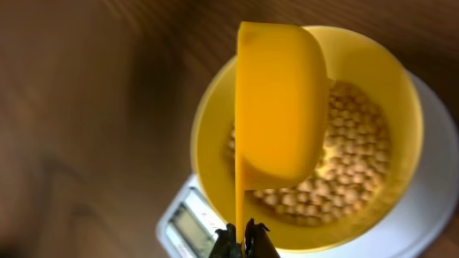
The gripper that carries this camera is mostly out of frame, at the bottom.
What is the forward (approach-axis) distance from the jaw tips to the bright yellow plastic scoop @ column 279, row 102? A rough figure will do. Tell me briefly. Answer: About 0.02 m, forward only.
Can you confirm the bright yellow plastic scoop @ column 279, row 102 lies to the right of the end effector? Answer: Yes.
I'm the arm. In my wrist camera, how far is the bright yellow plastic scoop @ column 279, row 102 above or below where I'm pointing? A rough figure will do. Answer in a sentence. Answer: Shift 0.05 m up to line up.
